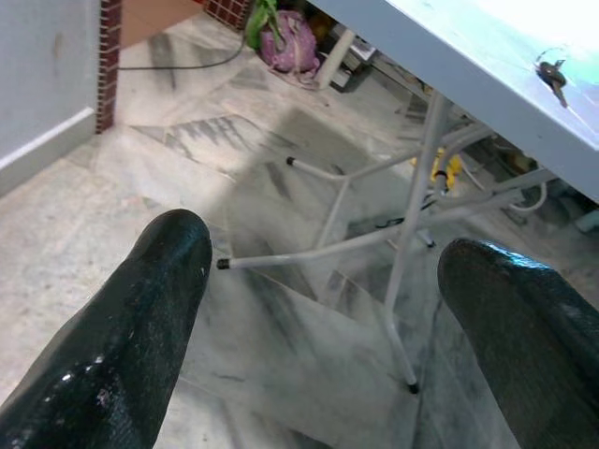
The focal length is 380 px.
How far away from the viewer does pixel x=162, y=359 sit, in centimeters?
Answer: ~7 centimeters
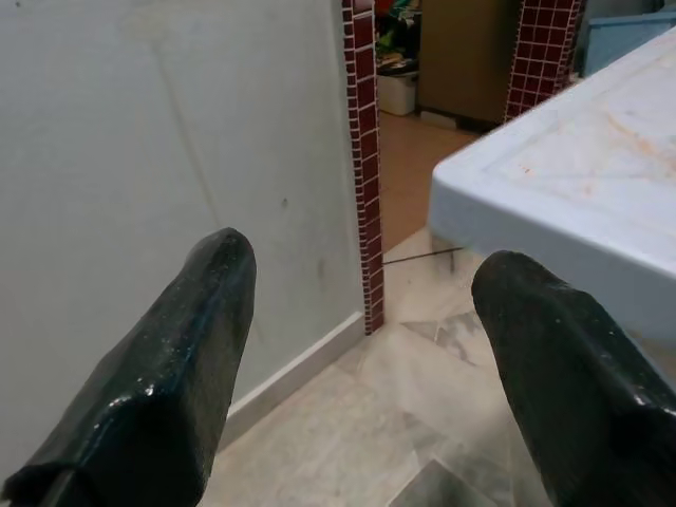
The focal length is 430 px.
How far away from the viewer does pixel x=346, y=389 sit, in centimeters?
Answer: ~97 centimeters
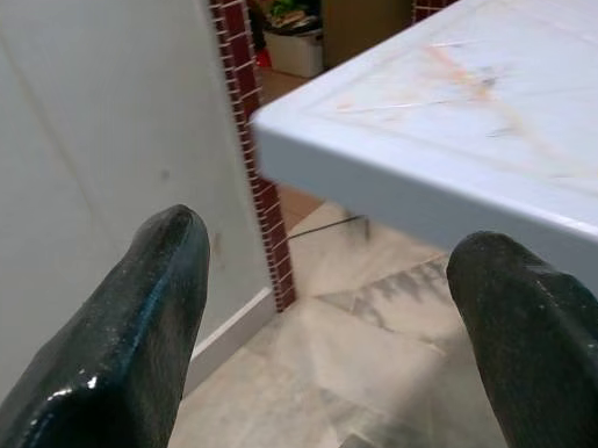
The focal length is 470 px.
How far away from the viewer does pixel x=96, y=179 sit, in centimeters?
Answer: ~68 centimeters
